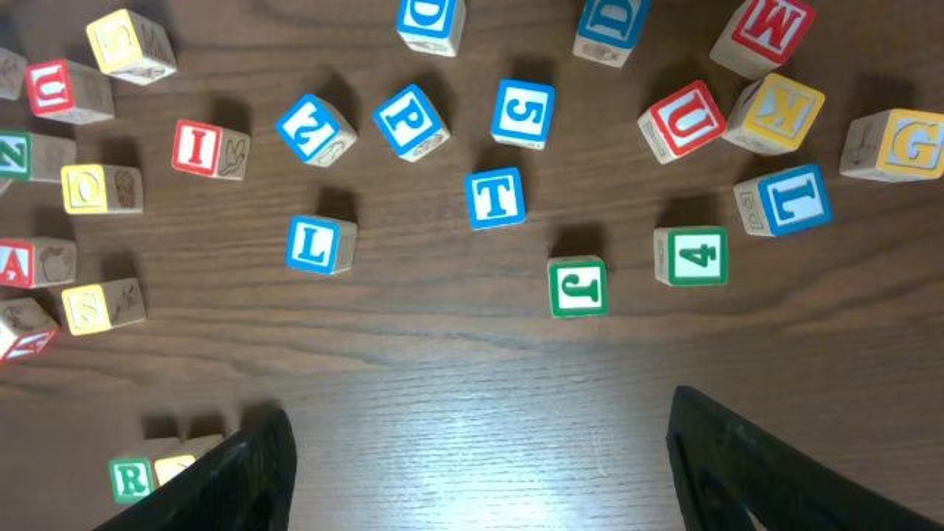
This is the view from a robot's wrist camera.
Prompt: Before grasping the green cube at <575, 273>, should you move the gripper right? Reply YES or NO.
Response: YES

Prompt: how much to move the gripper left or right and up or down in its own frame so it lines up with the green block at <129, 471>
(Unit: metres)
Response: Left: 0.223m, down: 0.183m

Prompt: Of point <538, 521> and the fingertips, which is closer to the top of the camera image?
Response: The fingertips

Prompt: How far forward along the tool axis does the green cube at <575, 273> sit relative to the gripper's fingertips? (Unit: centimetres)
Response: 16.2cm

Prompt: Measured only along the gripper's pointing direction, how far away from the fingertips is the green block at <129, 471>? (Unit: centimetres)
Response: 15.3cm

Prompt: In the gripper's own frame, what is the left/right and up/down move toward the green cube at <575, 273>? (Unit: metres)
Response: Right: 0.058m, down: 0.042m

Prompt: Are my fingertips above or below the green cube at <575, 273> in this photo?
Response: Below

